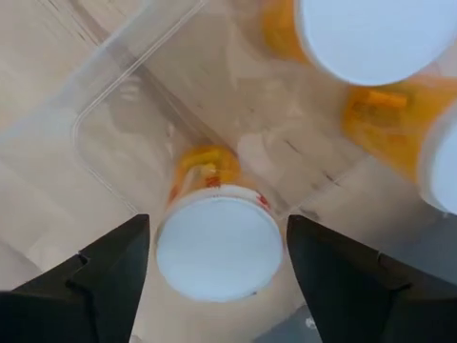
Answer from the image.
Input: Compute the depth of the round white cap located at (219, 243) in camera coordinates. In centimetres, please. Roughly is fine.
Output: About 10 centimetres.
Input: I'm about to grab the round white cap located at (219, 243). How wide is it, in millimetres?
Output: About 43 millimetres.
